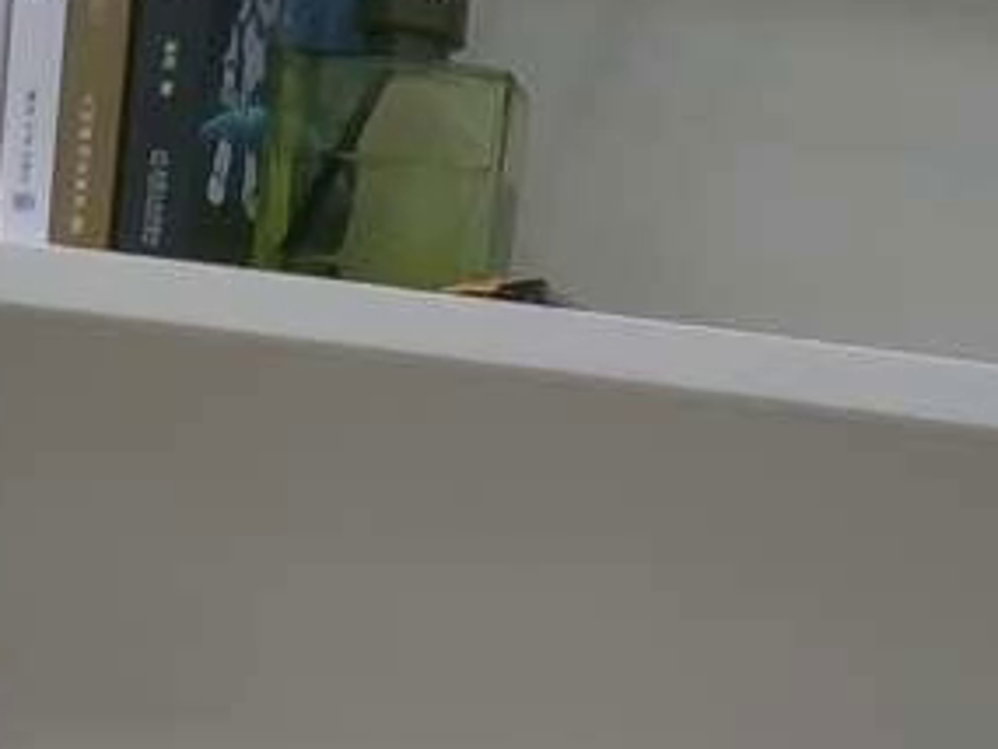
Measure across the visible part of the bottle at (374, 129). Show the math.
Real size ≈ 9.4 cm
Endpoints: (267, 117), (521, 147)
Size in the image = √((521 - 267)² + (147 - 117)²) = 256 px
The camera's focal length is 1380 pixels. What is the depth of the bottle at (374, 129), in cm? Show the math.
Distance = focal length × real size / size in the image = 1380 × 9.4 / 256 = 50.7 cm
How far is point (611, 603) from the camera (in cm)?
64.8
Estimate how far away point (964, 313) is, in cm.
62.8
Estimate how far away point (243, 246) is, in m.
0.501
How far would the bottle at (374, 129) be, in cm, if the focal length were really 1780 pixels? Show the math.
Distance = focal length × real size / size in the image = 1780 × 9.4 / 256 = 65.4 cm
